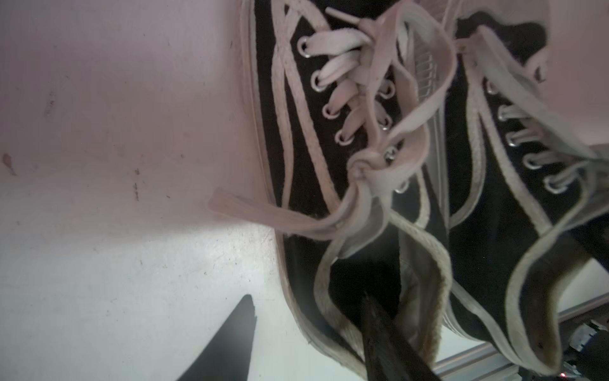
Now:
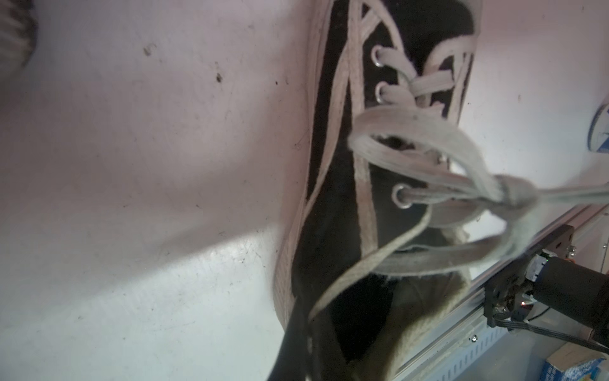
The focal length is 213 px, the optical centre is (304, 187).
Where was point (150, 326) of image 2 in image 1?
[244, 293]
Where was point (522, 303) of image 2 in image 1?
[562, 374]
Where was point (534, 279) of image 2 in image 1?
[579, 349]
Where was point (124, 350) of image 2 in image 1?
[224, 306]
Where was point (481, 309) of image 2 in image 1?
[516, 365]
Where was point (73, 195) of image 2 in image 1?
[228, 183]
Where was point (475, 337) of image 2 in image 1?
out of view
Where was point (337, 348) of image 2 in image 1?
on the gripper
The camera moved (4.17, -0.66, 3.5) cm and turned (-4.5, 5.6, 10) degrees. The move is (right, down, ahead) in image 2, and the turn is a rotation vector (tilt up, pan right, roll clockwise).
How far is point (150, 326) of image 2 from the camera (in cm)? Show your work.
Same point in image 1: (244, 293)
Lens distortion: small, but non-square pixels can throw off triangulation
Estimated depth ≈ 12.2 cm
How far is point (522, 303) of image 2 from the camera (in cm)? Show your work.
Same point in image 1: (562, 374)
Lens distortion: small, but non-square pixels can throw off triangulation
Estimated depth ≈ 29.5 cm
